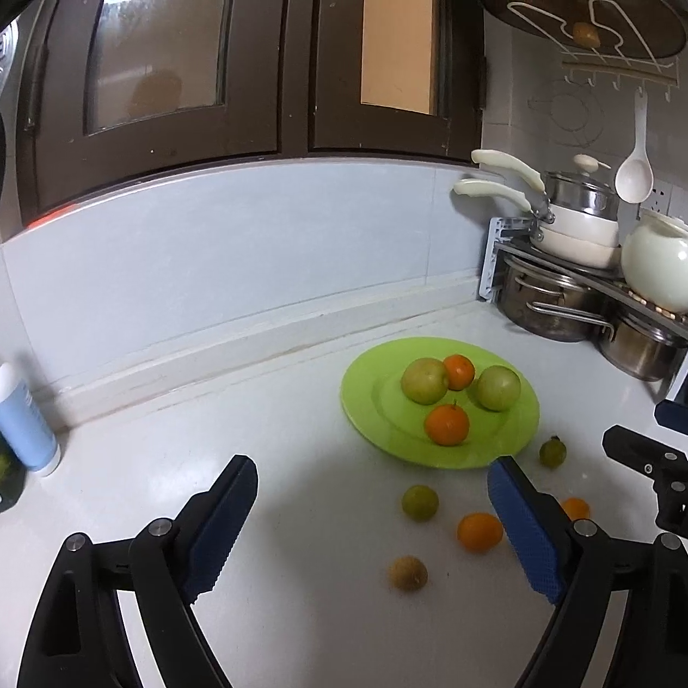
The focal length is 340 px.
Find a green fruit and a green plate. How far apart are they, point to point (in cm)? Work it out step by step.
Green fruit: pixel (419, 502), depth ≈ 24.3 cm
Green plate: pixel (377, 406), depth ≈ 35.2 cm
Offset in the image plane ≈ 7.1 cm
Depth offset = 35.2 - 24.3 = 10.9 cm
Distance = √(offset in the image plane² + depth offset²) = √(7.1² + 10.9²) = 13.0 cm
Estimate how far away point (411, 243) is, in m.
0.492
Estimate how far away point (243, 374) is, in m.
0.407
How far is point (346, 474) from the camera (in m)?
0.291
